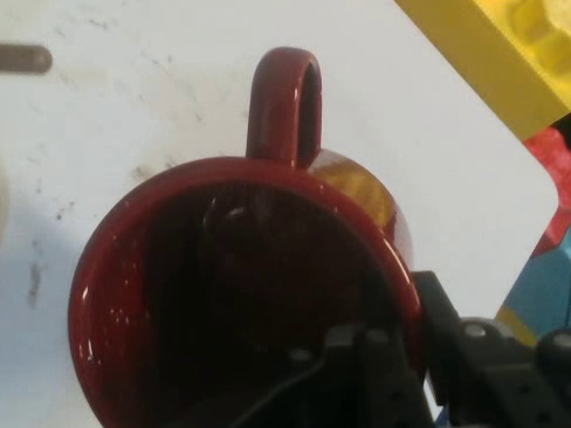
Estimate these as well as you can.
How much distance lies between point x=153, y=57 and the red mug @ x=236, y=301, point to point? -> Straight line: 263 millimetres.
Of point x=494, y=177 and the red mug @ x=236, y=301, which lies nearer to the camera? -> The red mug @ x=236, y=301, I think.
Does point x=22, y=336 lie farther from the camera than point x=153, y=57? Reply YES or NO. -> NO.
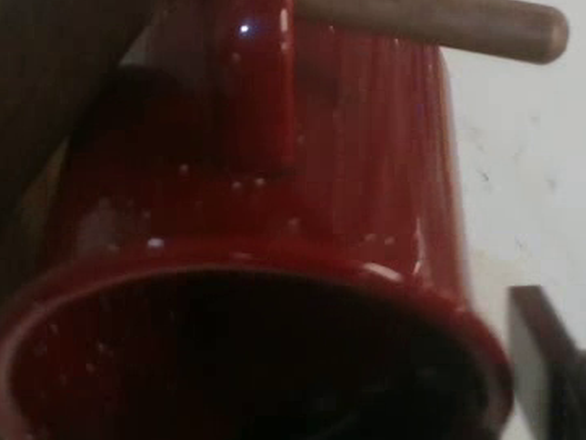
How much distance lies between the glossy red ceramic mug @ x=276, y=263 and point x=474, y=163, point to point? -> Straight line: 257 millimetres.
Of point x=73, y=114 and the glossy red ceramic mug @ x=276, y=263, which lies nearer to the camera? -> The glossy red ceramic mug @ x=276, y=263, I think.
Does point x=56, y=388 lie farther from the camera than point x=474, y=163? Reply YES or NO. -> NO.
